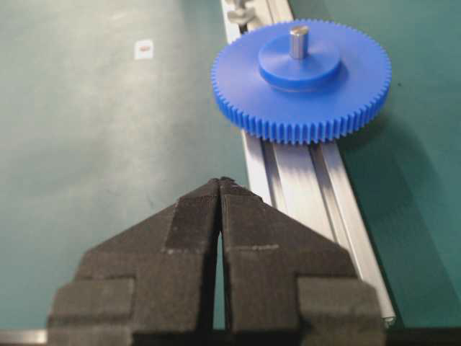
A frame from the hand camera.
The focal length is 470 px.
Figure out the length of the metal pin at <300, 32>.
2.1cm
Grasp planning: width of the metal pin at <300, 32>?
1.1cm
